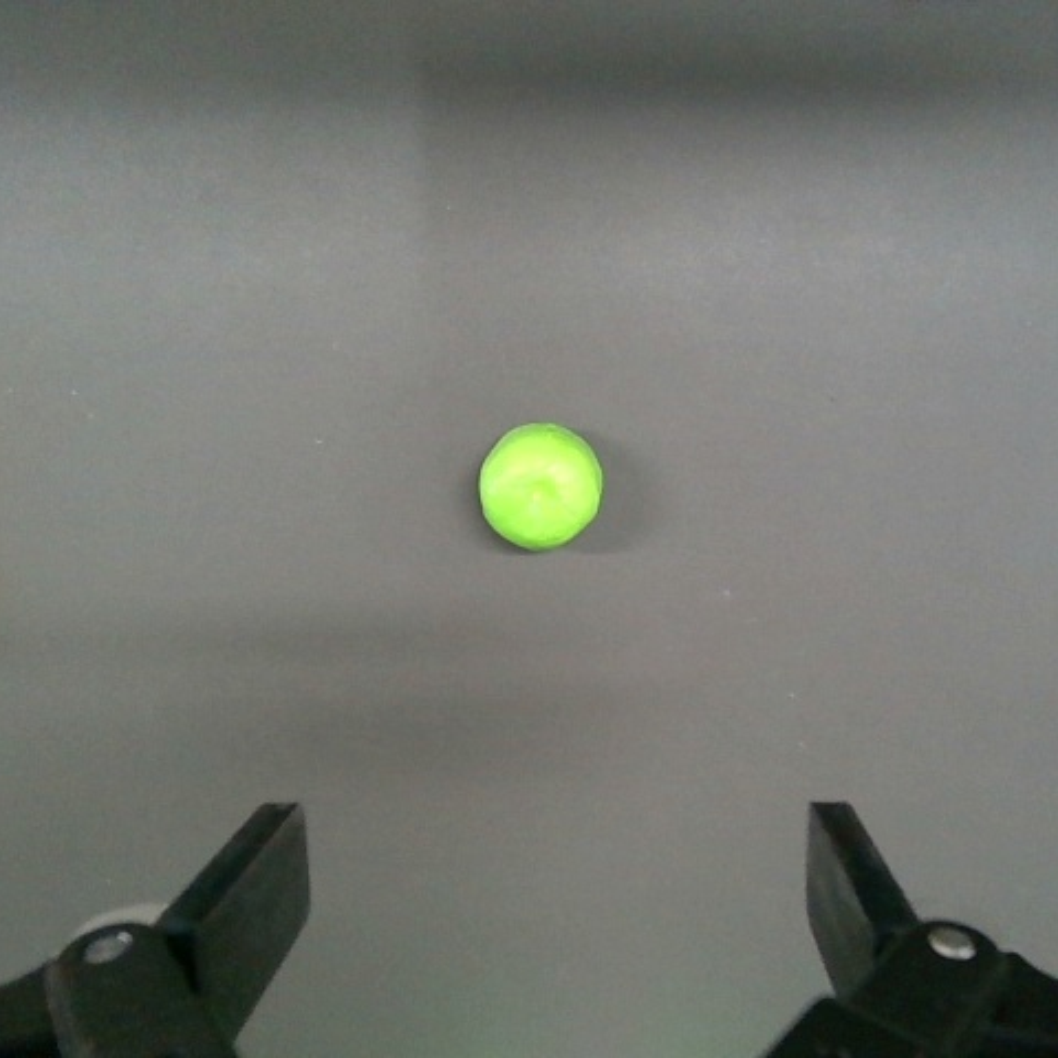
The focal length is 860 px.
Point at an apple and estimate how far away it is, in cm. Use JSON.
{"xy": [541, 488], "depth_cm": 50.2}
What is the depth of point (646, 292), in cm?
55.1
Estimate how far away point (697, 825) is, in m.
0.619
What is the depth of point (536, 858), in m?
0.625
